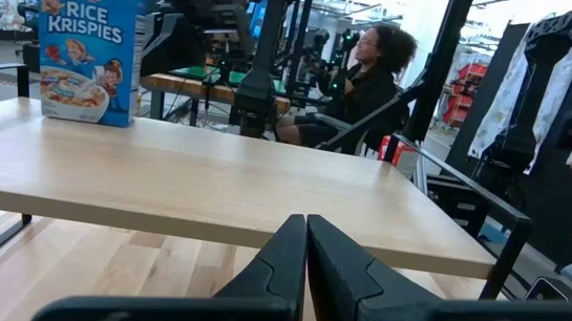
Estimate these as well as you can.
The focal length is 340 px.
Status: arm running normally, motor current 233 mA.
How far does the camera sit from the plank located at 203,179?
235 mm, roughly.
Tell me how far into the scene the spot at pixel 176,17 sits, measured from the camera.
It's 365 mm away.
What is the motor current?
233 mA
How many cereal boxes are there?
There is one cereal box.
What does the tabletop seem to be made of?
Light wood
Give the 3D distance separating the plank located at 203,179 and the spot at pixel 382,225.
126 mm or so.
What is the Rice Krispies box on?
The light wooden table
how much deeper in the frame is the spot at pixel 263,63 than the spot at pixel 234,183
474 mm.
